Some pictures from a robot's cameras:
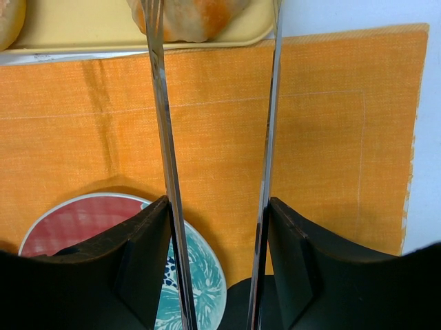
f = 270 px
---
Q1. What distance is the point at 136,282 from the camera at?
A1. 8.9 centimeters

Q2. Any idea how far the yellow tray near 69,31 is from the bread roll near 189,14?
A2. 11.5 centimeters

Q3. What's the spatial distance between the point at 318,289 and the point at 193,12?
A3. 20.2 centimeters

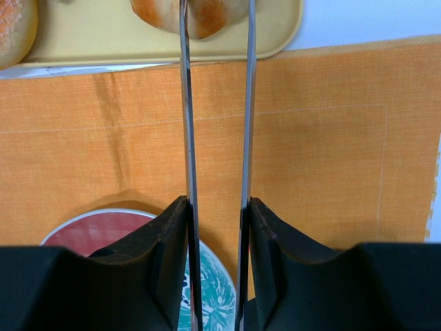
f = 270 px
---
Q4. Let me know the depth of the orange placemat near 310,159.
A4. 24.5 centimeters

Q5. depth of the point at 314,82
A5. 22.8 centimeters

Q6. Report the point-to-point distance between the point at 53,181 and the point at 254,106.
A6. 20.9 centimeters

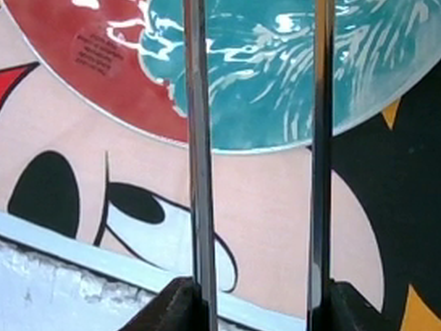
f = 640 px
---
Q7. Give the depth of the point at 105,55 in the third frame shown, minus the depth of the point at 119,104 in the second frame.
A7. 3.8 centimeters

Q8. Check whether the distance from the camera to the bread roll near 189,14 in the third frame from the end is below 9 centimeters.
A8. no

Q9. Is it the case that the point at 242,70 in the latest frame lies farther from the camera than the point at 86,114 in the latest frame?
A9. no

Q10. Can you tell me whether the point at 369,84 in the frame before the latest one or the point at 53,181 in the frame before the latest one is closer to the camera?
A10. the point at 369,84 in the frame before the latest one

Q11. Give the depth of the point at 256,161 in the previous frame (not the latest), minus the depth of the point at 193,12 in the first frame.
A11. 4.8 centimeters

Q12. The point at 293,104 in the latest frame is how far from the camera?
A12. 26.0 centimeters

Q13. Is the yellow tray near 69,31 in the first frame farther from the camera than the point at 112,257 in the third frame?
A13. no

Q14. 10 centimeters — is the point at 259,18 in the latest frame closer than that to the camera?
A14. no

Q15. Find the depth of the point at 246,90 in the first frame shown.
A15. 24.5 centimeters

